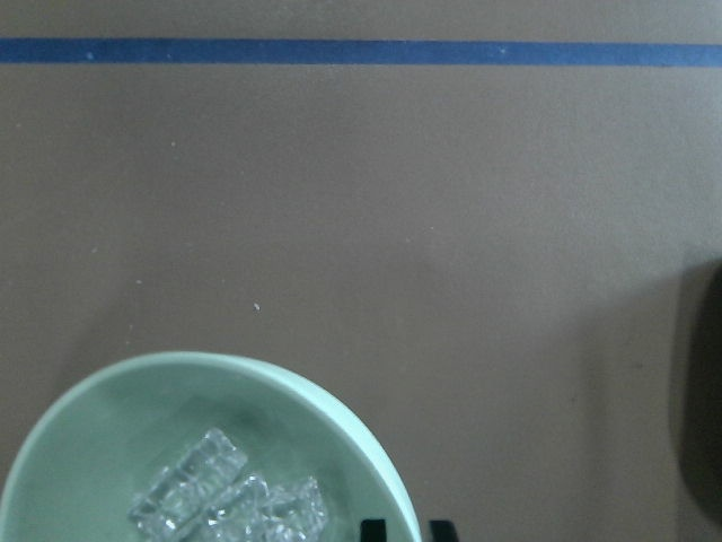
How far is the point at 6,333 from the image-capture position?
20.2cm

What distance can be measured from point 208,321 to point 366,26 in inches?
5.47

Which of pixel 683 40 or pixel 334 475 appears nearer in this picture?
pixel 334 475

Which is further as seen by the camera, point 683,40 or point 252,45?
point 683,40

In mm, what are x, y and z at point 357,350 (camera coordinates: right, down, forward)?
(-2, 34, 217)

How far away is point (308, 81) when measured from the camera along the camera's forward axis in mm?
217

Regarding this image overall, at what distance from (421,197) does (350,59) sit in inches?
2.55

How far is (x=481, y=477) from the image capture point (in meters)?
0.222

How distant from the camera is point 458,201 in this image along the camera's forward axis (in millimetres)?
223

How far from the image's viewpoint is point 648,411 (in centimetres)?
23.1

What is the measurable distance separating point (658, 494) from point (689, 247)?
0.363 feet

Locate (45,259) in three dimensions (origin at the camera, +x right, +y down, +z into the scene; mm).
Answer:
(-124, -4, 204)

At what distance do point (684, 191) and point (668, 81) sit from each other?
0.050 metres

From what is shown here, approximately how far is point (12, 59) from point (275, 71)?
0.102 meters

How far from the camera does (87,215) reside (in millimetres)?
206

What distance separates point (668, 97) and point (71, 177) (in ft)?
0.845

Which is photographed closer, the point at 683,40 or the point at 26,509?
the point at 26,509

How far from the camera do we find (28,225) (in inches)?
8.01

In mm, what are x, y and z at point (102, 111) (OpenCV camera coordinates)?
(-103, -63, 207)

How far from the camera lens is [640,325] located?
231mm

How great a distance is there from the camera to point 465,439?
0.727ft
